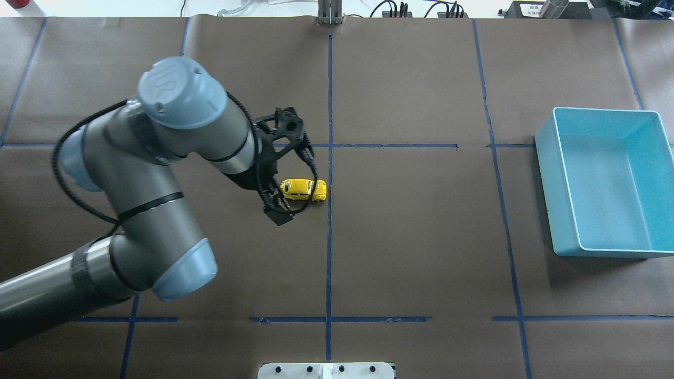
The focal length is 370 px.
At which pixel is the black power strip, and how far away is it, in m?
(385, 9), 1.185 m
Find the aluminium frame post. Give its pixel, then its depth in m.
(329, 12), 0.991 m
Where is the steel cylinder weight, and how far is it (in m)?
(551, 9), 1.076 m
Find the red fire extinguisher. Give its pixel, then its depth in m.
(15, 3), 1.161 m
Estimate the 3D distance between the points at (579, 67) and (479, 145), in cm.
38.0
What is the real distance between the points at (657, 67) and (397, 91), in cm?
70.9
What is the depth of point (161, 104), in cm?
36.5
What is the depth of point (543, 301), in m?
0.775
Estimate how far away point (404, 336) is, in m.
0.747
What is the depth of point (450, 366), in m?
0.731
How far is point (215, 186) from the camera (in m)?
0.858
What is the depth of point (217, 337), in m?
0.741
